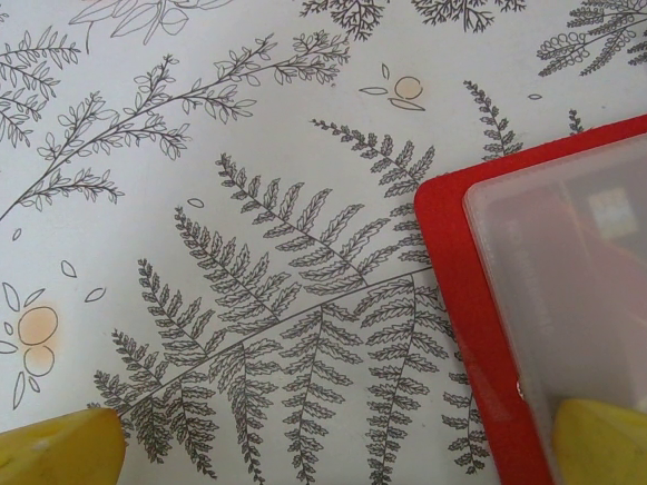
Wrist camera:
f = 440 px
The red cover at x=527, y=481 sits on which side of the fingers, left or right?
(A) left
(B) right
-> (B)
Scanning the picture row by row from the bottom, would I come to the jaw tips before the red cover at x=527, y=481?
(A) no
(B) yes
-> (A)
